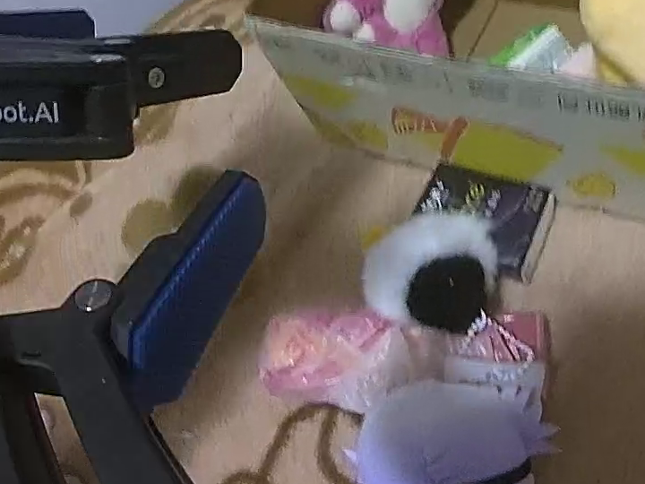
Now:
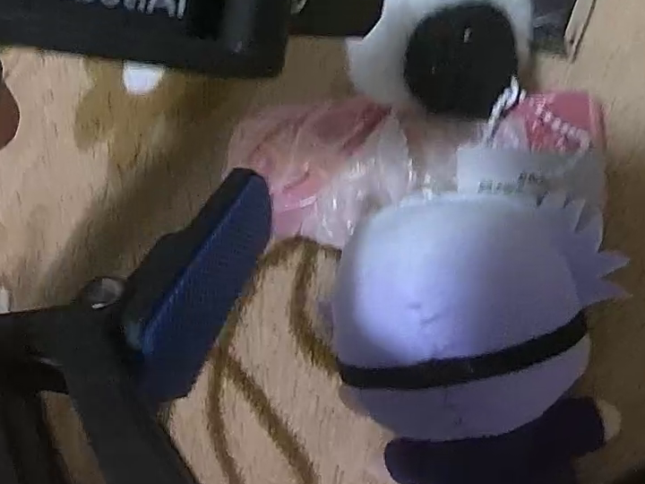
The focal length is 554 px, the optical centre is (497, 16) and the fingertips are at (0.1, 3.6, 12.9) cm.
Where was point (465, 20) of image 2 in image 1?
[450, 269]
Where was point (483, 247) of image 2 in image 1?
[461, 417]
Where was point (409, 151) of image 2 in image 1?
[410, 353]
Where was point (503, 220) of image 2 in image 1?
[475, 402]
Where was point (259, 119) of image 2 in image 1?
[291, 316]
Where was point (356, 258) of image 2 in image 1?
[372, 422]
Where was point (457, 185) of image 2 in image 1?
[443, 378]
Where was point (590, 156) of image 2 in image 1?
[535, 362]
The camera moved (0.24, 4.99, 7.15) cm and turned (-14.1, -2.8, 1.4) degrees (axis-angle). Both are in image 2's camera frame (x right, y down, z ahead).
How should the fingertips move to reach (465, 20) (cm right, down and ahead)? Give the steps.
Match in image 1: (450, 269)
Lens distortion: too large to triangulate
Estimated depth ~ 16.1 cm
Right of the camera = (x - centre x) * depth / focal length = (465 - 497) * 16.1 / 554 = -0.9 cm
Down from the camera = (y - centre y) * depth / focal length = (20 - 16) * 16.1 / 554 = 0.1 cm
From the fingertips = (right, down, depth) - fingertips = (-0.9, 0.1, 16.1) - (0.1, 3.6, 12.9) = (-1.0, -3.5, 3.2) cm
Would the fingertips close on that exact spot? no
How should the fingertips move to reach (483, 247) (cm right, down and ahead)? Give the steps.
Match in image 1: (461, 417)
Lens distortion: too large to triangulate
Estimated depth ~ 12.2 cm
Right of the camera ~ -0.3 cm
Down from the camera ~ 5.4 cm
From the fingertips = (right, down, depth) - fingertips = (-0.3, 5.4, 12.2) - (0.1, 3.6, 12.9) = (-0.4, 1.8, -0.7) cm
Would the fingertips close on that exact spot? maybe
